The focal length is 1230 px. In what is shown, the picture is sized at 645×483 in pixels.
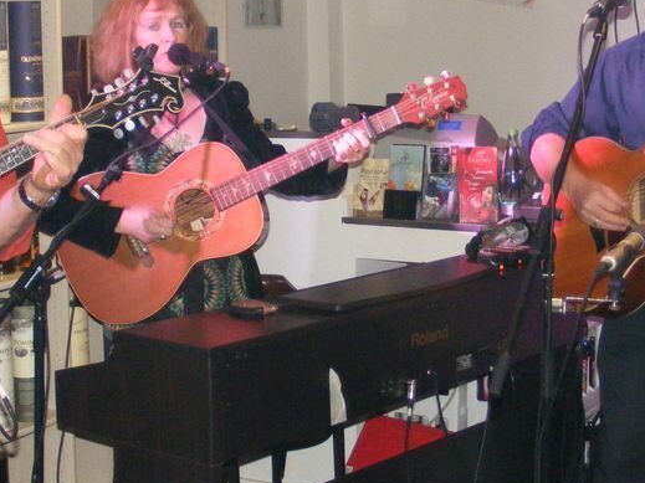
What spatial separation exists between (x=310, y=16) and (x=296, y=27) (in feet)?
0.46

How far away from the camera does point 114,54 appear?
114 inches

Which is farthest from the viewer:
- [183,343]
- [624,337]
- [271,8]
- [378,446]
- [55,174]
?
[271,8]

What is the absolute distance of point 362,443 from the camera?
336 cm

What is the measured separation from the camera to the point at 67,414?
261cm

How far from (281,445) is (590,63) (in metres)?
0.96

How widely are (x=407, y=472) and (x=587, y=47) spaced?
125 inches

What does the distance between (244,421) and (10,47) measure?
126cm

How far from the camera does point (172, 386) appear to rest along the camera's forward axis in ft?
7.88

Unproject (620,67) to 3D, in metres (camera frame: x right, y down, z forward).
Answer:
(0.68, -0.40, 2.88)

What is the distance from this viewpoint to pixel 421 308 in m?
2.79

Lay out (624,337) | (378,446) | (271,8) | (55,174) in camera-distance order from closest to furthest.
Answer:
(55,174) → (624,337) → (378,446) → (271,8)

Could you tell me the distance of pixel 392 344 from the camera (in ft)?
8.92

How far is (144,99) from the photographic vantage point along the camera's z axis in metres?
1.99

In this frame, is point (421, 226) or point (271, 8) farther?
point (271, 8)

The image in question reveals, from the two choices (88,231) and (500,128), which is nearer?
(88,231)

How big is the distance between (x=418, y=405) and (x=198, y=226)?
3.37 feet

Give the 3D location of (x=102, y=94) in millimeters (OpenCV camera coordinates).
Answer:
(-378, -252, 2095)

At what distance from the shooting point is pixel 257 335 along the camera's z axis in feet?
7.95

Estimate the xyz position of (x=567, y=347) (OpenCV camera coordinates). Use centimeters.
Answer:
(64, 27, 330)

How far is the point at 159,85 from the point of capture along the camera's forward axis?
78.9 inches

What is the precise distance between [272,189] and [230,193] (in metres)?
0.13
